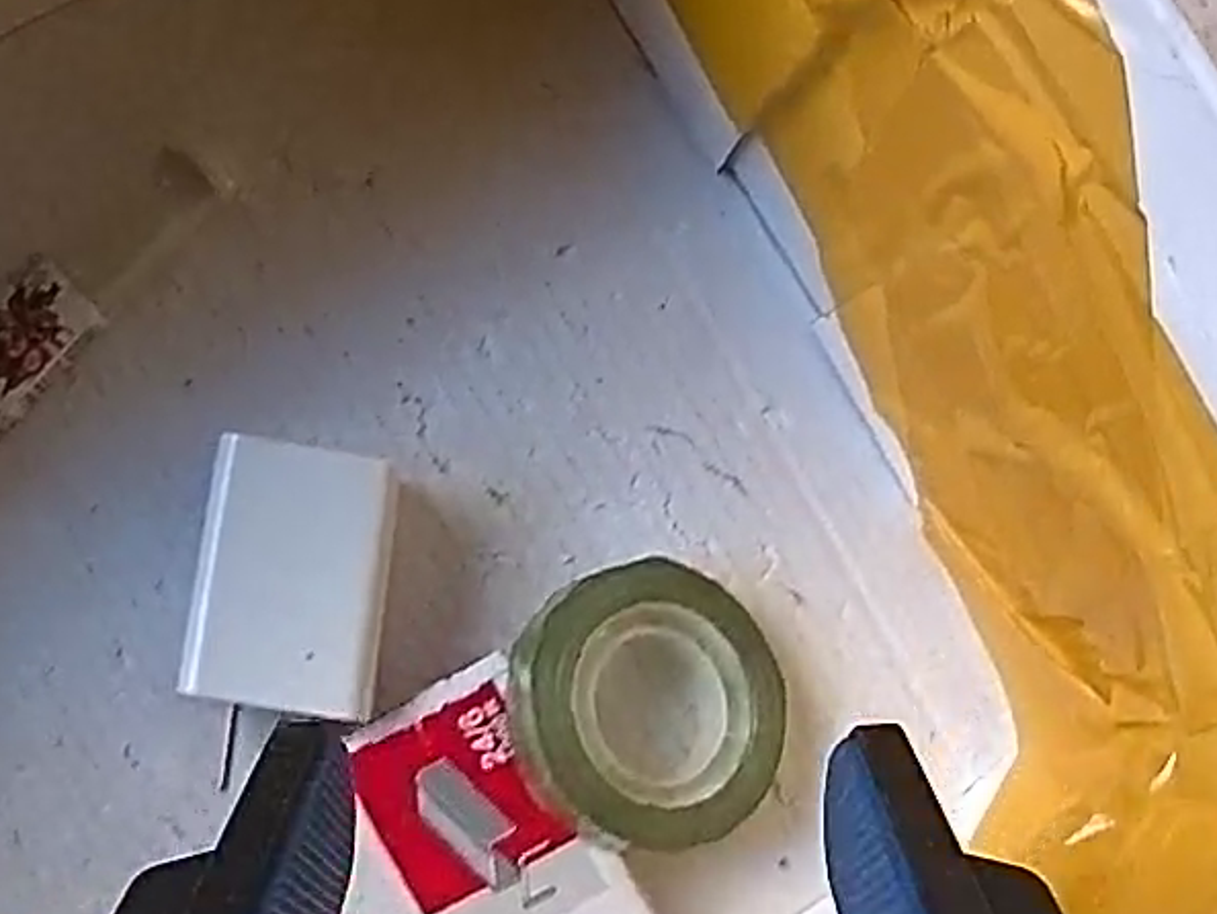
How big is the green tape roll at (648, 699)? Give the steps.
Physical span ≈ 4.8 cm
Edge pixels: (571, 587), (732, 829)
Span in pixels = √((732 - 571)² + (829 - 587)²) = 291 px
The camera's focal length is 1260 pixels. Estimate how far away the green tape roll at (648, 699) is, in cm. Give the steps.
Distance from the camera = focal length × physical span / span in pixels = 1260 × 4.8 / 291 = 20.8 cm
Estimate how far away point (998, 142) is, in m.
0.155
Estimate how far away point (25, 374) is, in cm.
19.6
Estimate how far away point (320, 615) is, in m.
0.188
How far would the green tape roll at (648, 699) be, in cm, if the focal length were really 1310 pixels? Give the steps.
Distance from the camera = focal length × physical span / span in pixels = 1310 × 4.8 / 291 = 21.6 cm
